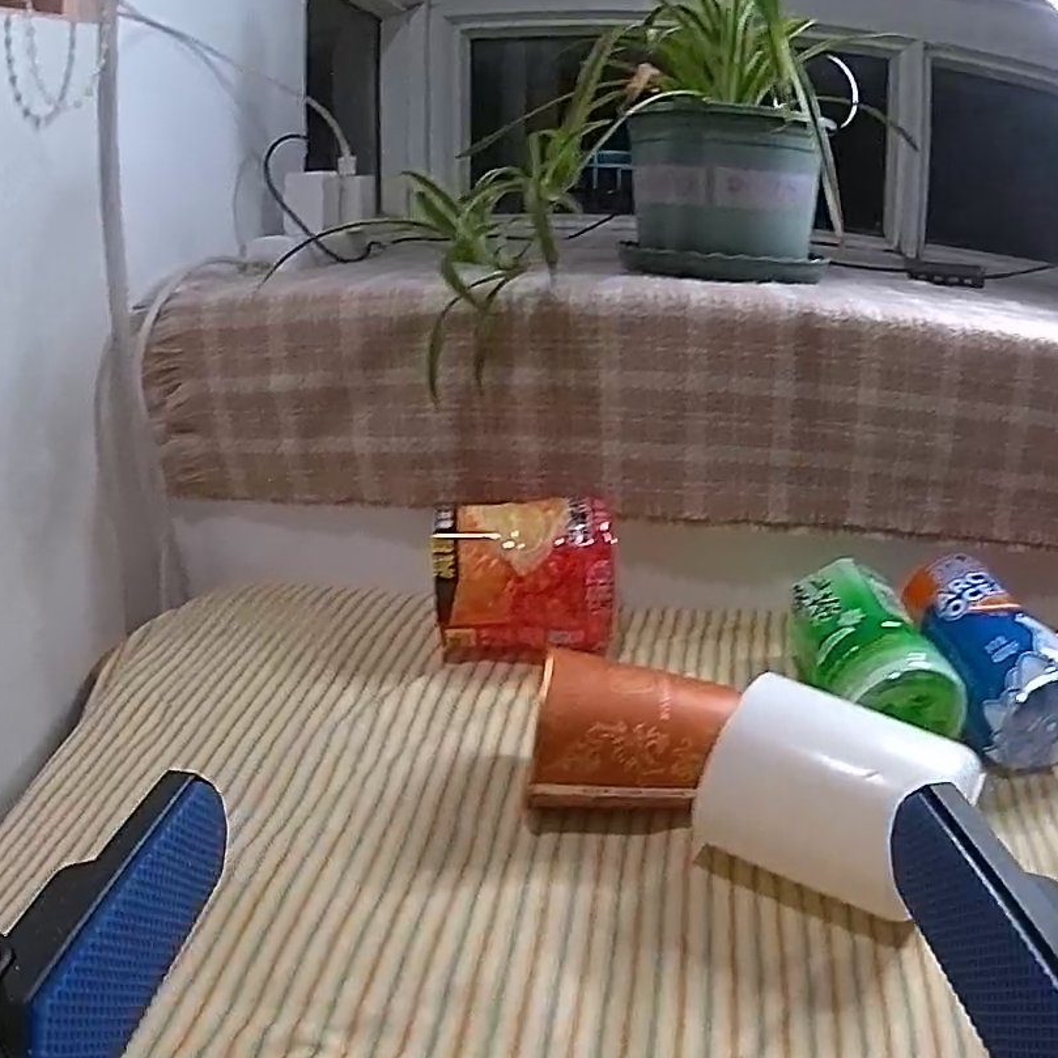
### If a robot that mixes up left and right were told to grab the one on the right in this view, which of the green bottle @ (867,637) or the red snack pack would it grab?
The red snack pack

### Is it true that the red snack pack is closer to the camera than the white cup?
No

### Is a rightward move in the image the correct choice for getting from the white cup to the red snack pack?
No

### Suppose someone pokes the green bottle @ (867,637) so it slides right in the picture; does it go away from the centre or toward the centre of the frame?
Away from the centre

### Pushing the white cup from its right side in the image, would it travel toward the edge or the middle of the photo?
The middle

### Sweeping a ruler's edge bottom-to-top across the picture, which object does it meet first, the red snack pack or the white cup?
The white cup

